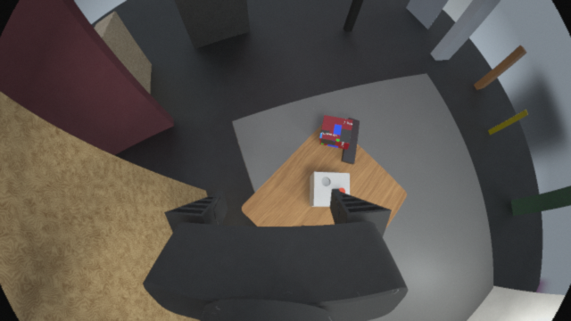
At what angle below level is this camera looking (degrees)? 75 degrees
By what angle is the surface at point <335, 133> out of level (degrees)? 12 degrees
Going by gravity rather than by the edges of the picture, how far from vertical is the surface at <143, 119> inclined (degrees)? 0 degrees
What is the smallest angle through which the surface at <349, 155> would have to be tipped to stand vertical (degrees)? 89 degrees
